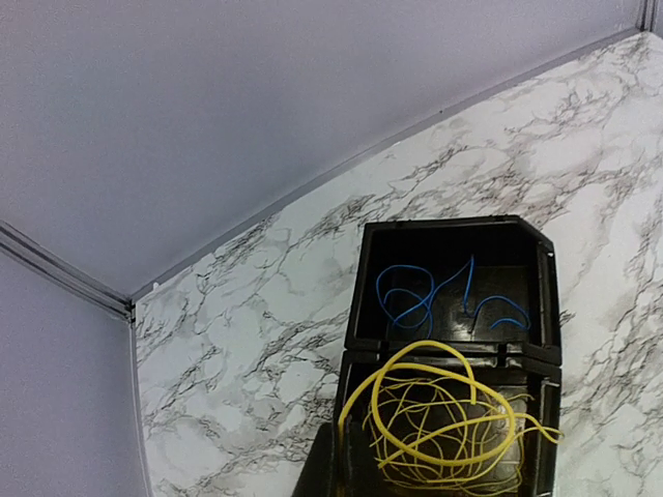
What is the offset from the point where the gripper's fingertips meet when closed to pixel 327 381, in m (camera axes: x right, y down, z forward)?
(-0.011, 0.078, 0.256)

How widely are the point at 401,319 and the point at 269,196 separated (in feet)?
0.944

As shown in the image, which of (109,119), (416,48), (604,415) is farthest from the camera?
(416,48)

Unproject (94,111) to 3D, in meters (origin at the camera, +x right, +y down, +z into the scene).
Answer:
(-0.291, -0.173, 0.325)

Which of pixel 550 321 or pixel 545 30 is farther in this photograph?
pixel 545 30

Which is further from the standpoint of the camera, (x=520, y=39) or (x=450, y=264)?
(x=520, y=39)

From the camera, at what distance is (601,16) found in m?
0.404

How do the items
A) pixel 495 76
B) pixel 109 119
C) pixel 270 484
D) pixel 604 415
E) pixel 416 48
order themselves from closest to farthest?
pixel 604 415 → pixel 270 484 → pixel 109 119 → pixel 416 48 → pixel 495 76

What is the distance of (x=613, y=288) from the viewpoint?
27.3 cm

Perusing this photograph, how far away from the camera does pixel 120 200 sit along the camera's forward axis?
429 mm

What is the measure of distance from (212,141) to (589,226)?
46.5 cm

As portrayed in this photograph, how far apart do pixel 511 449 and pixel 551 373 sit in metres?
0.080

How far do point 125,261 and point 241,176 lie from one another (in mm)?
254

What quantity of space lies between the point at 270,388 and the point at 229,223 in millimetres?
273

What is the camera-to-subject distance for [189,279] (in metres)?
0.510

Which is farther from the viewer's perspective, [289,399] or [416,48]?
[416,48]

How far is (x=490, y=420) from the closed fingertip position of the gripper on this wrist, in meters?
0.222

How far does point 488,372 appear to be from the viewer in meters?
0.226

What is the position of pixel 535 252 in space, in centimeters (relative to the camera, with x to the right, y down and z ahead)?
(18.0, -0.3, 28.6)

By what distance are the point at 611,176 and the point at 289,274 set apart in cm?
42.2

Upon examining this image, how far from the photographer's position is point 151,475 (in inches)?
14.41

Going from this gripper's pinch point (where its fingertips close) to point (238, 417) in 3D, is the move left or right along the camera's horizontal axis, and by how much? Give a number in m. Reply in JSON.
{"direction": "left", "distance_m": 0.116}

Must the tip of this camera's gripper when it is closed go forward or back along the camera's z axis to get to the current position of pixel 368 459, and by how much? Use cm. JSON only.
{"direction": "back", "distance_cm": 2.2}

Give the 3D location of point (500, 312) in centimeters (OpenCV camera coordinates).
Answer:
(15.7, 5.5, 31.1)

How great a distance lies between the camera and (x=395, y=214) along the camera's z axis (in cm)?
41.7

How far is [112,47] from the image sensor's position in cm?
28.1

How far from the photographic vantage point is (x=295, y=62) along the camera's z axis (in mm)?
376
